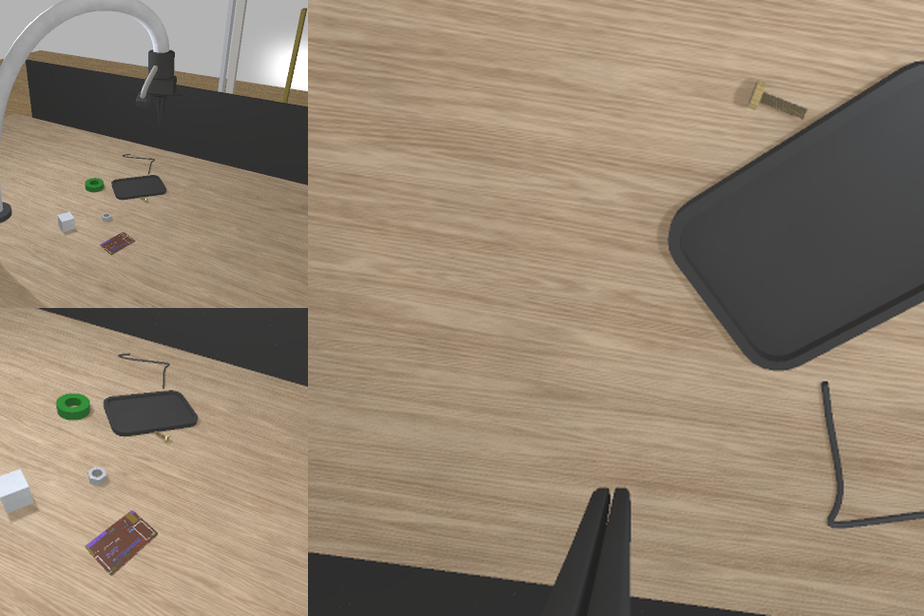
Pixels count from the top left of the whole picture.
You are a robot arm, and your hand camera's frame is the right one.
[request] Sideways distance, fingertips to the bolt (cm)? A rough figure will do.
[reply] 5 cm to the right
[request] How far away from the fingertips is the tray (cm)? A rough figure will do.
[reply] about 28 cm
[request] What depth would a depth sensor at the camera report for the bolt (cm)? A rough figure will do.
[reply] about 35 cm
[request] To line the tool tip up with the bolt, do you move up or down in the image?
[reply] up
